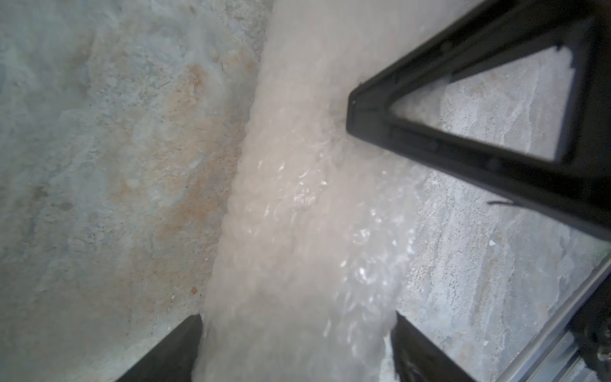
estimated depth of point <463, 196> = 181 millimeters
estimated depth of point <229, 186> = 130 millimeters
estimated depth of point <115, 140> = 112 millimeters
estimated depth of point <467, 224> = 182 millimeters
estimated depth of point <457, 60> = 66 millimeters
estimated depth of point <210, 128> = 127 millimeters
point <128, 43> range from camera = 114 millimeters
